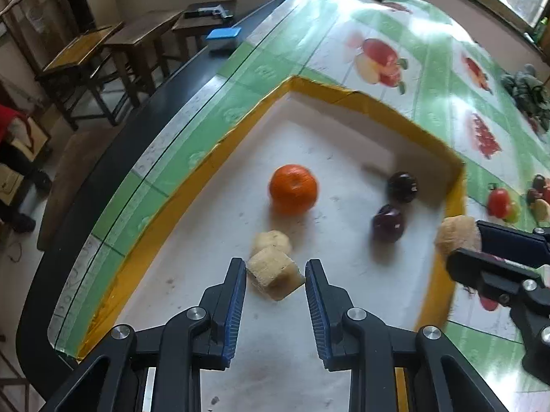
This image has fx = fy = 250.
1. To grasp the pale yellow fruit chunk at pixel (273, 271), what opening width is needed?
Around 20 millimetres
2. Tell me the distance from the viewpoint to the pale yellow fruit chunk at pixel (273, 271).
Around 114 millimetres
